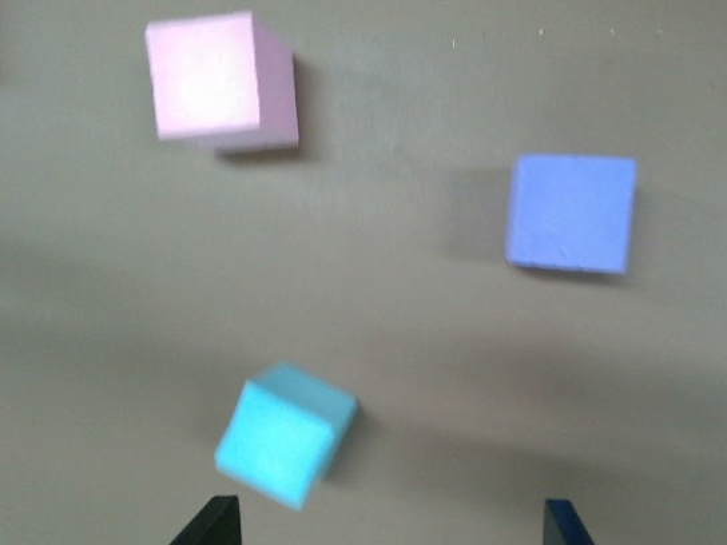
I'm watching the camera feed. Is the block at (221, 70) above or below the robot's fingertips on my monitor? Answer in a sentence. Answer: In the frame, the block at (221, 70) is above the robot's fingertips.
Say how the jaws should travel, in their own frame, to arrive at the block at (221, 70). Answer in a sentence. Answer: Move 10.8 centimetres to the left, 18.9 centimetres up and 15.5 centimetres forward.
